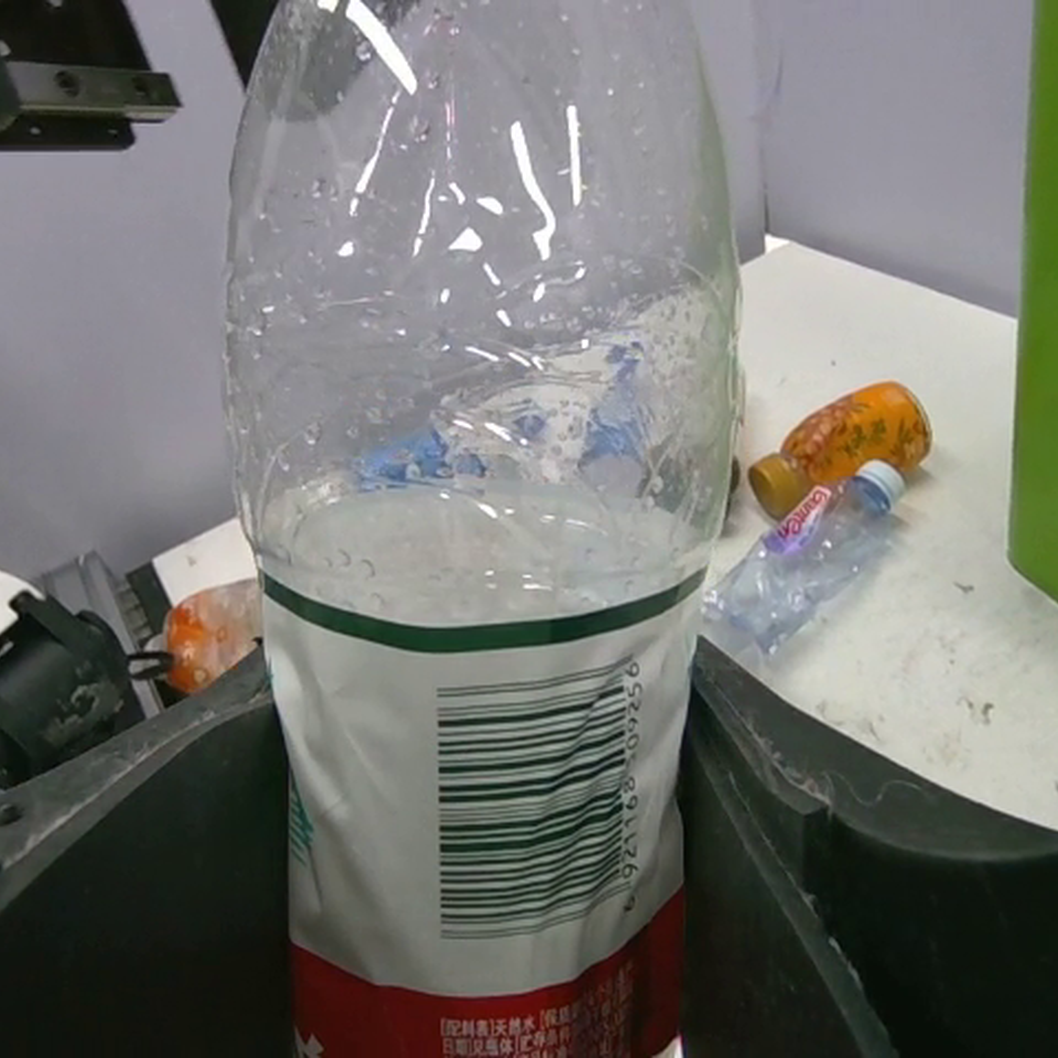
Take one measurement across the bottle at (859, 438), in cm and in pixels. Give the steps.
Real span ≈ 12.2 cm
Endpoints: (747, 479), (923, 416)
Span in the image = √((923 − 747)² + (479 − 416)²) = 187 px
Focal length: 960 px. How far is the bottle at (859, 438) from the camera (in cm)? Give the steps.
Depth = focal length × real span ÷ span in the image = 960 × 12.2 ÷ 187 = 62.6 cm
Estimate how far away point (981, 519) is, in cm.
62.1
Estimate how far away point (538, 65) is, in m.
0.084
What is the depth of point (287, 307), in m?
0.089
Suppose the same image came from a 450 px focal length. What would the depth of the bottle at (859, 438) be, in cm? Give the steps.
Depth = focal length × real span ÷ span in the image = 450 × 12.2 ÷ 187 = 29.4 cm
